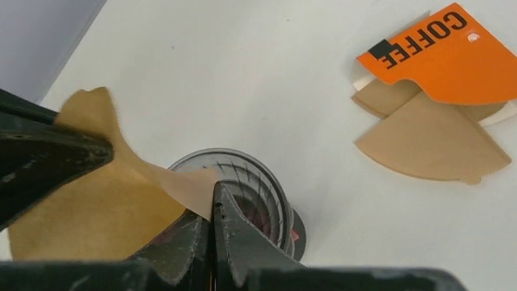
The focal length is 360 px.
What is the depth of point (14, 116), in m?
0.137
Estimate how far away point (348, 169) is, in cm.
42.8
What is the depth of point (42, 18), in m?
0.639
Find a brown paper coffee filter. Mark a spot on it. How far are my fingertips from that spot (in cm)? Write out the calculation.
Where the fingertips would meet: at (214, 191), depth ≈ 14.9 cm
Brown paper coffee filter: at (429, 139), depth ≈ 39.9 cm
Ahead = object depth - fingertip depth = 39.9 - 14.9 = 25.0 cm
Right of the fingertips ≈ 23.3 cm
Down from the fingertips ≈ -2.3 cm
Distance = √(ahead² + right² + down²) = √(25.0² + 23.3² + (-2.3)²) = 34.3 cm
